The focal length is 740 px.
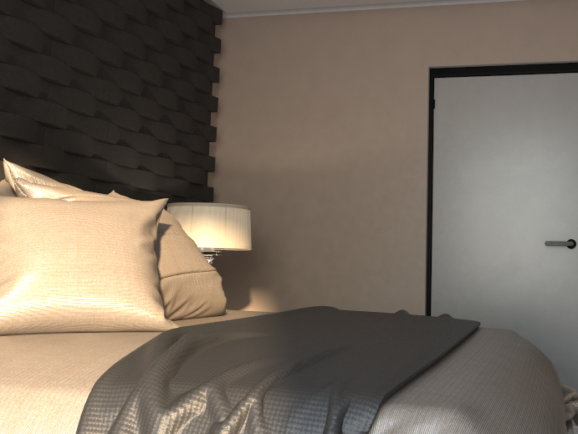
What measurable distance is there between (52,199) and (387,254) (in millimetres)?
2852

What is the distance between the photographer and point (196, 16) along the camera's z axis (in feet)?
15.5

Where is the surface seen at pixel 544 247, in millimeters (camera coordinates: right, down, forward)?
(1555, 189, 4339)

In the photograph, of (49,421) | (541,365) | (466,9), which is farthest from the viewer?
(466,9)

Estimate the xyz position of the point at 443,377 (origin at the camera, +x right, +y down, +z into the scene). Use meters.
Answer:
(0.31, 0.33, 1.49)

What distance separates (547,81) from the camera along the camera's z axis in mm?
4398

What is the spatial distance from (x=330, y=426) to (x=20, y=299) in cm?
95

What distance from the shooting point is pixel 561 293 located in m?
4.28

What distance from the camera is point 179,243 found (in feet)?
7.97

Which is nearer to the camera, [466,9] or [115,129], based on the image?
[115,129]

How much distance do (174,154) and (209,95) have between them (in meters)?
0.61

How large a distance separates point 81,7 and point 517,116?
2565 millimetres

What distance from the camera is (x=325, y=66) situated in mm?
4884

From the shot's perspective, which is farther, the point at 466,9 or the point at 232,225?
the point at 466,9

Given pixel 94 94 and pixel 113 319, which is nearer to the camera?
pixel 113 319

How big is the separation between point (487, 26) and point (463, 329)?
2.87 metres

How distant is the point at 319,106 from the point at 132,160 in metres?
1.39

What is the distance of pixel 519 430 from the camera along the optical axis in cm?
130

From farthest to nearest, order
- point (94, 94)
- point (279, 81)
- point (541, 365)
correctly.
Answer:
point (279, 81) → point (94, 94) → point (541, 365)

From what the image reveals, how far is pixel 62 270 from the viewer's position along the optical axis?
192cm

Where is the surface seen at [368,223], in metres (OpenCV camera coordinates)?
(0.51, 0.04, 4.70)

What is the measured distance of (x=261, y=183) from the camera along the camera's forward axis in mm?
4988

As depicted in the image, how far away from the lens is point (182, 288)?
235 cm
